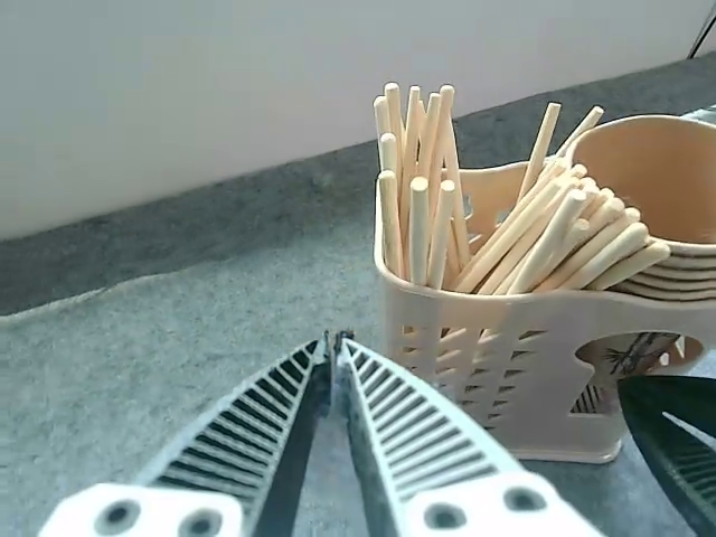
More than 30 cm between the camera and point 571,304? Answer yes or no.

No.

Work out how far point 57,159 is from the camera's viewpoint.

About 40.7 cm.

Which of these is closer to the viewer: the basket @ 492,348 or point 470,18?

the basket @ 492,348

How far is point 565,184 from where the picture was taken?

Approximately 16.2 cm.

